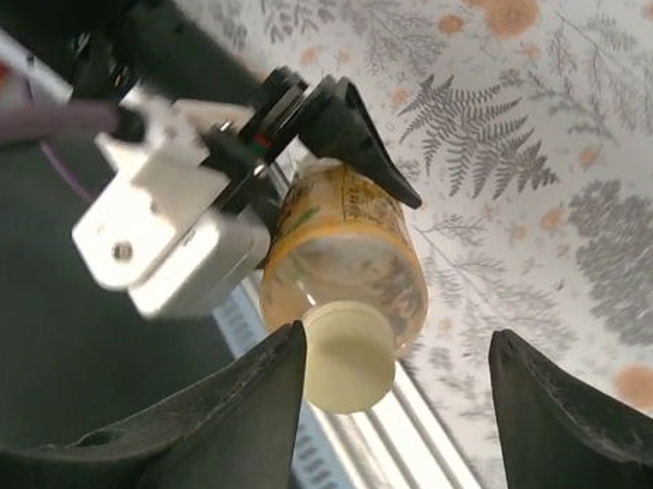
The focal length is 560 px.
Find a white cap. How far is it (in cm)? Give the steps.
Position in the image: (349, 336)
Edges: (348, 300), (350, 412)
Span in the image = sqrt((350 - 348)^2 + (412 - 300)^2) = 112 px
Physical span ≈ 3.3 cm
Depth = focal length * physical span / span in the image = 560 * 3.3 / 112 = 16.5 cm
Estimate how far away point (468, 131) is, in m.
0.481
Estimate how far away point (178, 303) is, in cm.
17.2
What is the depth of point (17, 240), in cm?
65.3
